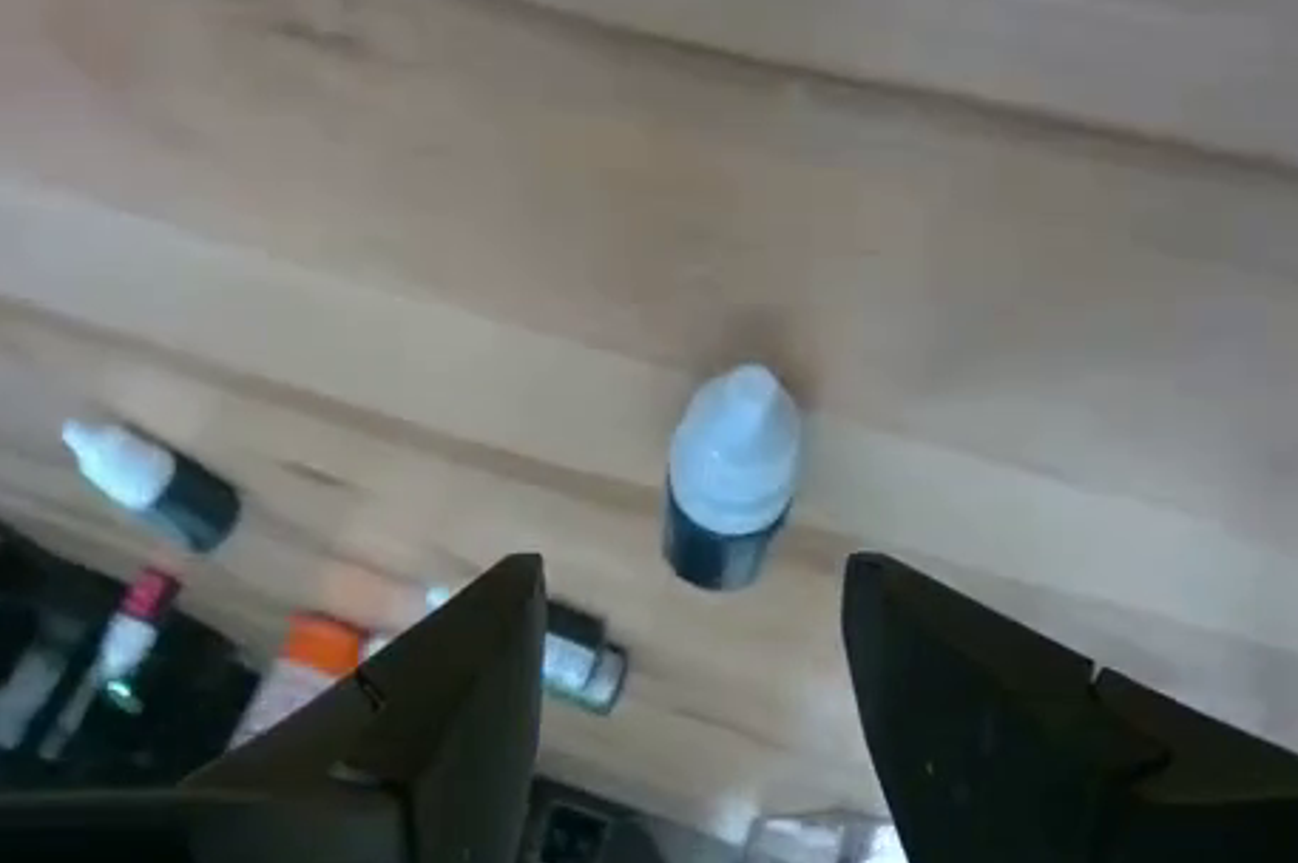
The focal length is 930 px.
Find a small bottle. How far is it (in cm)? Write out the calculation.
Pixel: (160, 484)
Edge pixels: (67, 425), (230, 529)
Apparent size = sqrt((230 - 67)^2 + (529 - 425)^2) = 193 px
Physical size: about 4.8 cm
Distance = focal length * physical size / apparent size = 930 * 4.8 / 193 = 23.1 cm
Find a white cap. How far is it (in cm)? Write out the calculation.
Pixel: (734, 449)
Edge pixels: (671, 441), (795, 456)
Apparent size = sqrt((795 - 671)^2 + (456 - 441)^2) = 125 px
Physical size: about 1.6 cm
Distance = focal length * physical size / apparent size = 930 * 1.6 / 125 = 11.9 cm
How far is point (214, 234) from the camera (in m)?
0.14
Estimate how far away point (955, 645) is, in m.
0.08
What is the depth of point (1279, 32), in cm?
6.5
